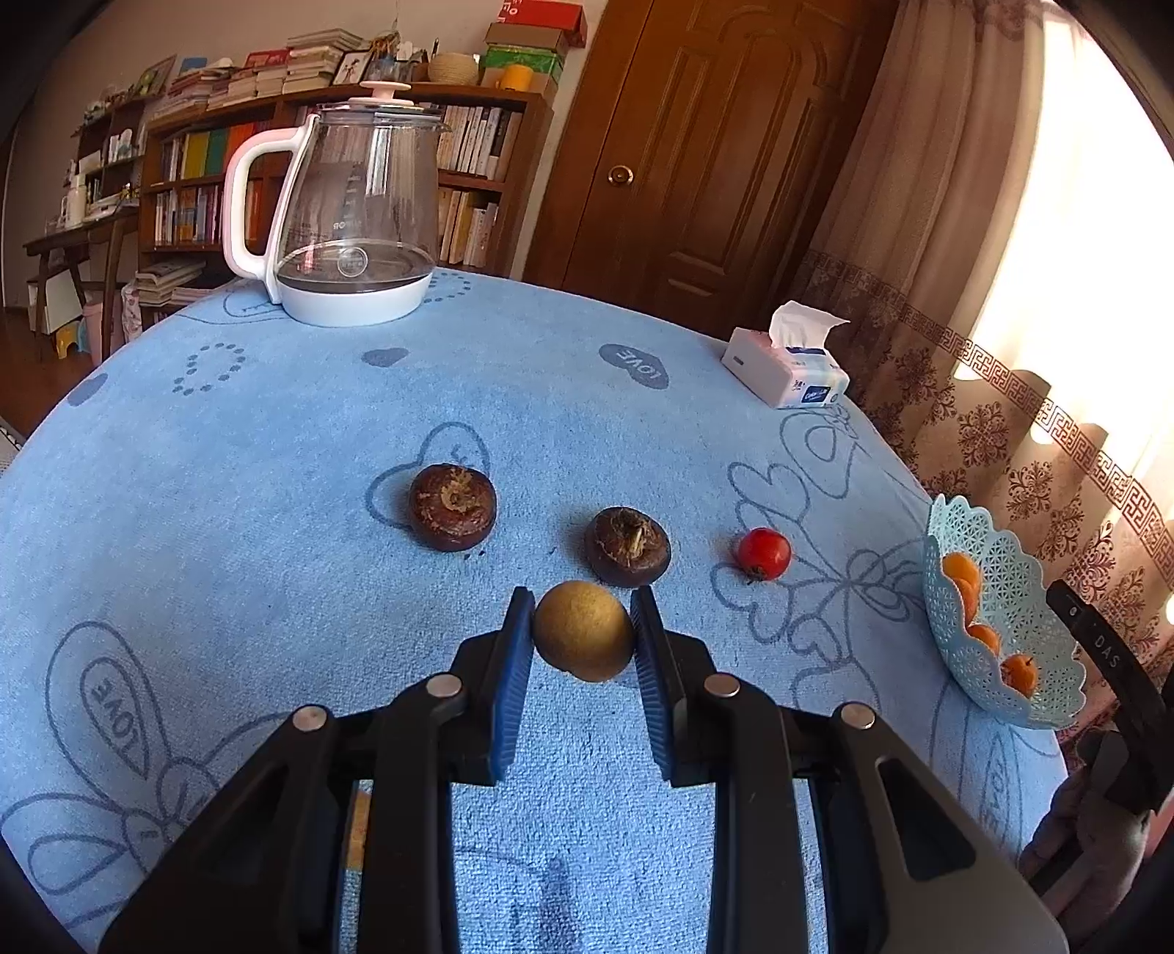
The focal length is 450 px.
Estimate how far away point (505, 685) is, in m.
0.078
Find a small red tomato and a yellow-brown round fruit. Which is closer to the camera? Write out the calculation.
Small red tomato: at (764, 551), depth ≈ 21.9 cm
Yellow-brown round fruit: at (585, 637), depth ≈ 10.5 cm
Compare the depths: 10.5 < 21.9
Closer to the camera: yellow-brown round fruit
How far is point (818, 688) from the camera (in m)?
0.181
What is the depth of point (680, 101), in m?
0.940
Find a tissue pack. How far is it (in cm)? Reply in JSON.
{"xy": [784, 362], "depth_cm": 39.8}
